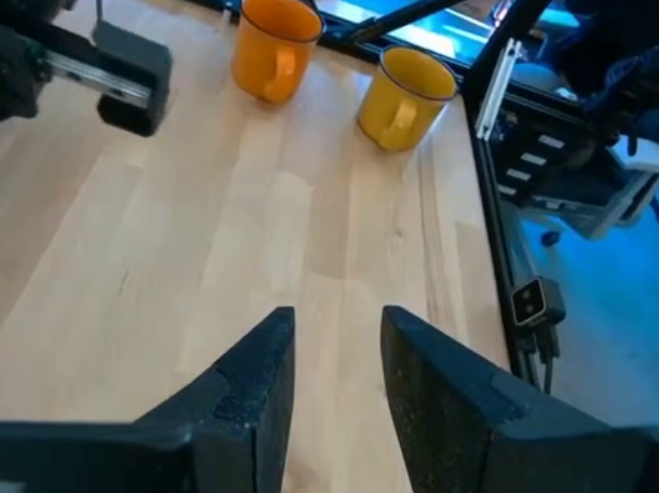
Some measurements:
Q1. Suppose the picture is mirrored top-to-bottom. Is the handle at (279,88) then to the left or right of the mug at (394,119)?
A1. Left

Q2. From the camera, which is not to the left of the other, the handle or the mug?
A2. The mug

